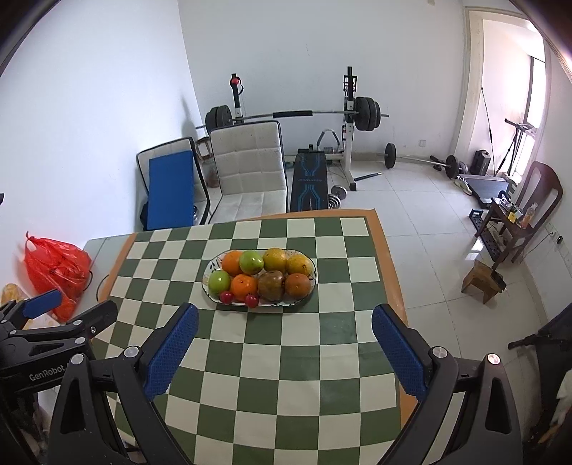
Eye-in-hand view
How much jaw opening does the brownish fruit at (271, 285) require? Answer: Probably around 55mm.
